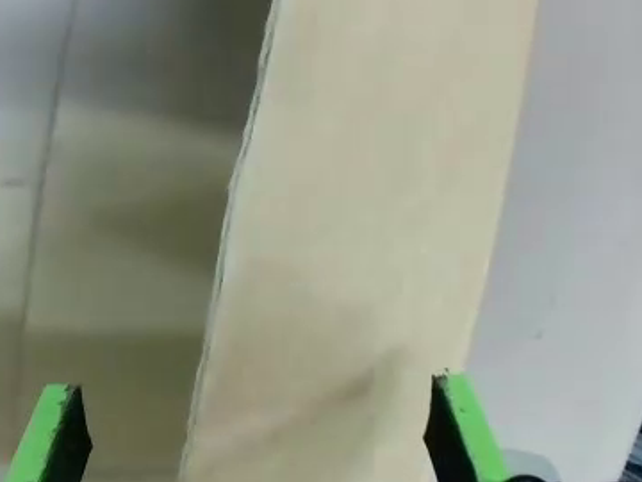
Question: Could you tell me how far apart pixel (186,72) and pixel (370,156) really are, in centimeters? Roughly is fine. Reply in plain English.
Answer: The distance from pixel (186,72) to pixel (370,156) is 14 cm.

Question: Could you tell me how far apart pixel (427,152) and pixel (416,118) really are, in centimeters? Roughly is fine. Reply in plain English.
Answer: The distance from pixel (427,152) to pixel (416,118) is 1 cm.

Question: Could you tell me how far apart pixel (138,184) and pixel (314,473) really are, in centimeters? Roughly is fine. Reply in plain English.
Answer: The distance from pixel (138,184) to pixel (314,473) is 14 cm.

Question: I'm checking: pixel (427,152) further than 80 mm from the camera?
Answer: yes

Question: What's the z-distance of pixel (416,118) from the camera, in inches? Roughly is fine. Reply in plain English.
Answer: Measured from the camera, pixel (416,118) is 6 in away.

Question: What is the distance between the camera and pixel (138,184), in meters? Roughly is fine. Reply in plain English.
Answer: Relative to the camera, pixel (138,184) sits at a depth of 0.24 m.

